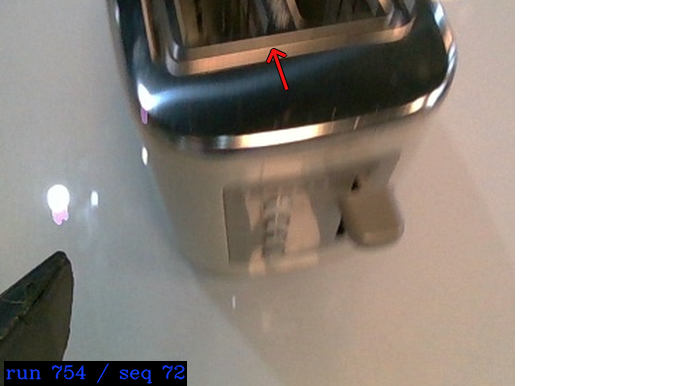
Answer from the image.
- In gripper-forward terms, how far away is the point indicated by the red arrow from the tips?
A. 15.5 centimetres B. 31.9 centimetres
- A
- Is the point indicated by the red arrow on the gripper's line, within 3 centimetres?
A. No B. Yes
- B
